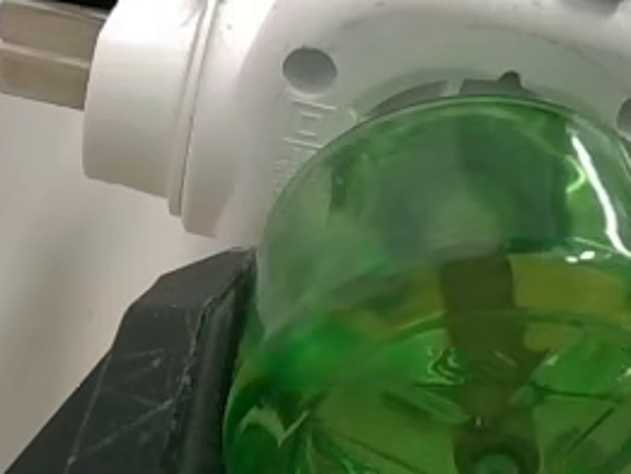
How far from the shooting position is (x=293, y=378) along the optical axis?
0.07m

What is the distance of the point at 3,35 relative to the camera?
0.17 meters

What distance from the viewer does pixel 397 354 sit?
0.230 ft

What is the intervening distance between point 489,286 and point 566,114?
2.4 cm

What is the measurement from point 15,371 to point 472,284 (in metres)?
0.30

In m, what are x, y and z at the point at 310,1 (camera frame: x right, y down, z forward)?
(0.000, -0.025, 0.100)

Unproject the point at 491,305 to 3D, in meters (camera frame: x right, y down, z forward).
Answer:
(0.013, 0.005, 0.068)

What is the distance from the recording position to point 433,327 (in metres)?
0.07

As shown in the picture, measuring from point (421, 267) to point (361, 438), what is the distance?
1.6 centimetres

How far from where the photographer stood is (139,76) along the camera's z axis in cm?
11.6

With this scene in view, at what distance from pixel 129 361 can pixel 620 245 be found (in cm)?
3.7

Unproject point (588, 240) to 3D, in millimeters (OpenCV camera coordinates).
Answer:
(20, 0, 68)

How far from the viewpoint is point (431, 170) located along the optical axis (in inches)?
3.08

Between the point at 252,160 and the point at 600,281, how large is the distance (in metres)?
0.05

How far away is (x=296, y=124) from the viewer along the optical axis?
0.346 ft

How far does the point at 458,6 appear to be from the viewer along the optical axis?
0.320 ft

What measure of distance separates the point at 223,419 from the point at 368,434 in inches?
0.44

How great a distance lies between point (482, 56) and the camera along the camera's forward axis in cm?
10.0
